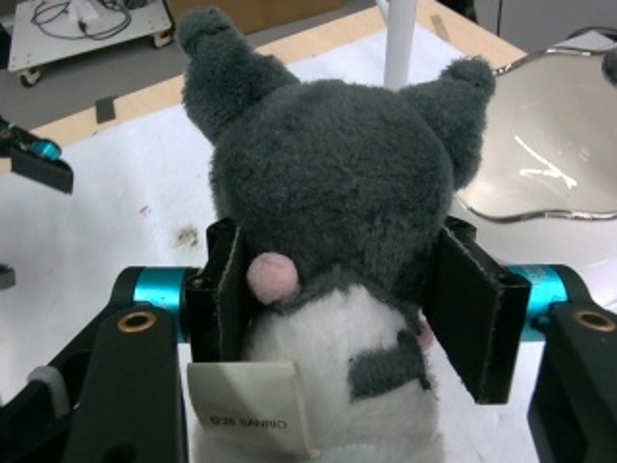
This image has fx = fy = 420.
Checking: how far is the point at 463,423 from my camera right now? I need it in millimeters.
~231 millimeters
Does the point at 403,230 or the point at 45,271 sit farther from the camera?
the point at 45,271
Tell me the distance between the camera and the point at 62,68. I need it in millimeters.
~1695 millimeters
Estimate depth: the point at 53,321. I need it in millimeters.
~289 millimeters
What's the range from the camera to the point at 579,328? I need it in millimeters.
~64 millimeters
